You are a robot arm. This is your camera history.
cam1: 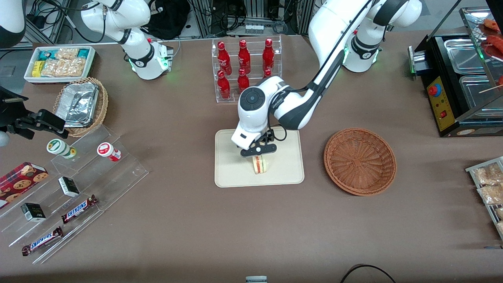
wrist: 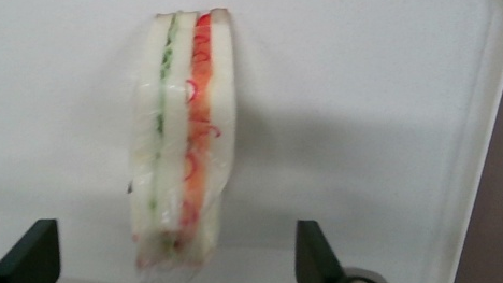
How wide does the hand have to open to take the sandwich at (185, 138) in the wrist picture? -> 5cm
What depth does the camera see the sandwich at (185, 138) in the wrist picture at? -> 20cm
